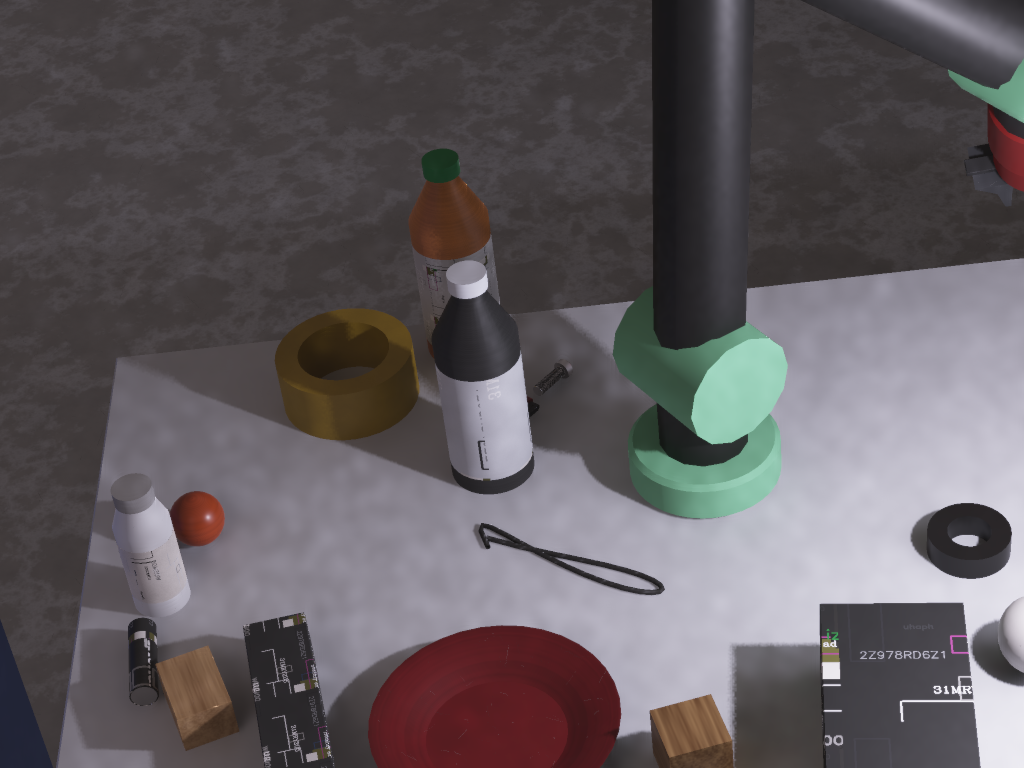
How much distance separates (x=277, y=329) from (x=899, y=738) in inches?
74.50

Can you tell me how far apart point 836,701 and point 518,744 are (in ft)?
0.740

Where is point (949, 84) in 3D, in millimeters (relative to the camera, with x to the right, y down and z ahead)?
(704, -482, 3474)

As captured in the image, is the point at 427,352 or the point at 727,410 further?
the point at 427,352

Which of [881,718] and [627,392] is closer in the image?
[881,718]

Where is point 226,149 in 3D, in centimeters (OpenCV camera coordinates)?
(-46.8, -38.5, 353.9)

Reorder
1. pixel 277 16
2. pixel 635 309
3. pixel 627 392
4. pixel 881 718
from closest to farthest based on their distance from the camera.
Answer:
pixel 881 718
pixel 635 309
pixel 627 392
pixel 277 16

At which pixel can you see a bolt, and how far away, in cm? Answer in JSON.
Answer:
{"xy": [553, 376], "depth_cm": 177.9}

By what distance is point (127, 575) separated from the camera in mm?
1606

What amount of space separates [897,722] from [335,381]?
57.2cm

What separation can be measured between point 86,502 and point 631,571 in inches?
57.08

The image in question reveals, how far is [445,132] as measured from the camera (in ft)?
11.526

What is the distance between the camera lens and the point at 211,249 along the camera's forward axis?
3323mm

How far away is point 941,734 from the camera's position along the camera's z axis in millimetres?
1377

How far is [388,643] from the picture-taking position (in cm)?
157.8

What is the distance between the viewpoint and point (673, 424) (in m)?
1.626

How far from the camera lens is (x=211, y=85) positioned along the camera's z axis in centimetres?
370.1

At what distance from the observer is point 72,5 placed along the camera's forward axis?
156.33 inches
